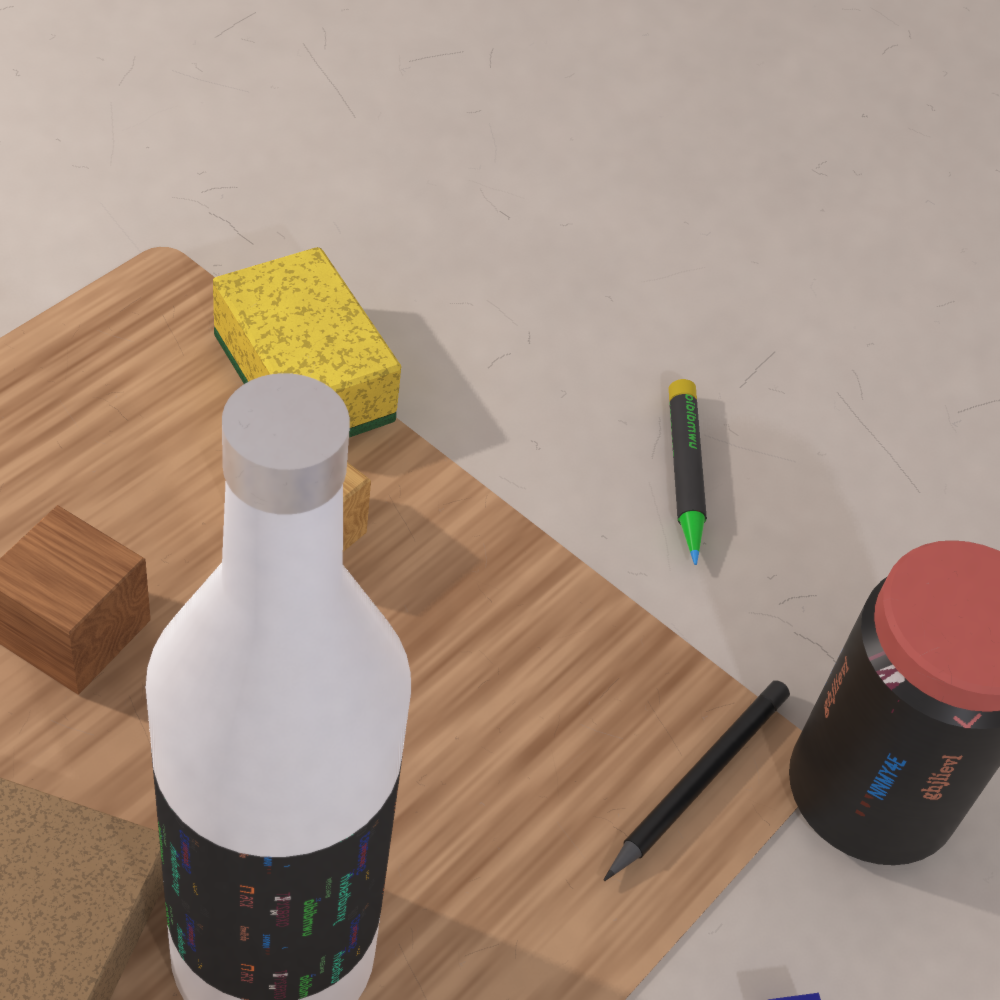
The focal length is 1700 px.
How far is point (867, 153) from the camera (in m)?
0.969
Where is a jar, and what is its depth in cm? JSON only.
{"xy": [908, 710], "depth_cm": 60.2}
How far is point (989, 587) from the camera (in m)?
0.611
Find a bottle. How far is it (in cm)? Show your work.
Position in the image: (277, 723)
Opposite edges: (146, 686), (410, 686)
Size in the image = 410 - 146 = 264 px
Actual size ≈ 7.5 cm
Depth = focal length * actual size / size in the image = 1700 * 7.5 / 264 = 48.3 cm
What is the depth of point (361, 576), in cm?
74.5
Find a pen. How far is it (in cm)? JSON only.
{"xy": [699, 776], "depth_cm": 69.1}
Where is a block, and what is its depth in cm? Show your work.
Position in the image: (71, 598)
Opposite edges: (28, 661), (108, 537)
Size in the image = sqrt((108 - 28)^2 + (661 - 537)^2) = 148 px
Actual size ≈ 6.2 cm
Depth = focal length * actual size / size in the image = 1700 * 6.2 / 148 = 71.2 cm
